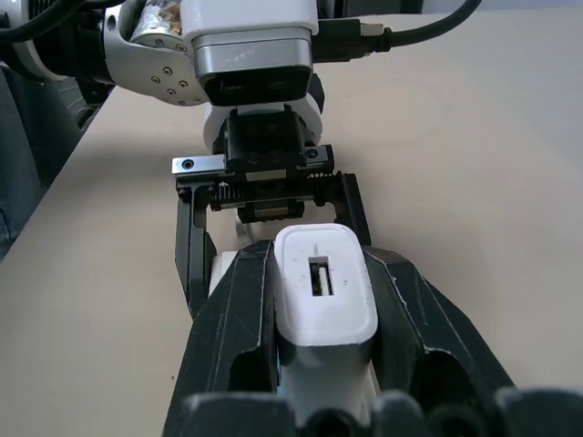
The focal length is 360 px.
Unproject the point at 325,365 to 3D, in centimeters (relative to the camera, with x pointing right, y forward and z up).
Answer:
(0.8, 7.4, -3.1)

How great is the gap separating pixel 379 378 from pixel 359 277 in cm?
2.1

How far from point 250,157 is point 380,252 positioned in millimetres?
87

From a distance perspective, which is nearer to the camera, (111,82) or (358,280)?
(358,280)

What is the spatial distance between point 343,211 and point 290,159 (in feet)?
0.12

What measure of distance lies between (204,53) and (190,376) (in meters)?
0.10

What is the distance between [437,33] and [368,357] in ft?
0.42

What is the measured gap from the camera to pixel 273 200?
7.09 inches

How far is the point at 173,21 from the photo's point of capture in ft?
0.68

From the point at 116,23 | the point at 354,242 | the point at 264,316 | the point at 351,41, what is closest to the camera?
the point at 264,316

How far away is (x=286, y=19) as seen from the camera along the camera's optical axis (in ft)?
0.36

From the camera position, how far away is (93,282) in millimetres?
195

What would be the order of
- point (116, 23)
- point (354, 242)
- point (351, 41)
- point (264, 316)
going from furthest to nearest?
point (116, 23), point (351, 41), point (354, 242), point (264, 316)

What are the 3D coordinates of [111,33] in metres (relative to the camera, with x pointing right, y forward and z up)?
(-0.104, 0.210, 0.109)

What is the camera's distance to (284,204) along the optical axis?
18.3 centimetres

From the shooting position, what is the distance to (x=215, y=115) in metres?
0.18

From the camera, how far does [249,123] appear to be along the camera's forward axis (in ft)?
0.54

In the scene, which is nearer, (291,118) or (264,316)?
(264,316)

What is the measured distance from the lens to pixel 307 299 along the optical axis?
77 mm

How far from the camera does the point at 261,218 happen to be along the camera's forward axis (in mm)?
189

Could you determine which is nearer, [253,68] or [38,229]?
[253,68]

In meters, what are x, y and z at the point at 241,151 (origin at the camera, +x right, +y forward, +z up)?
(-0.020, 0.159, 0.029)
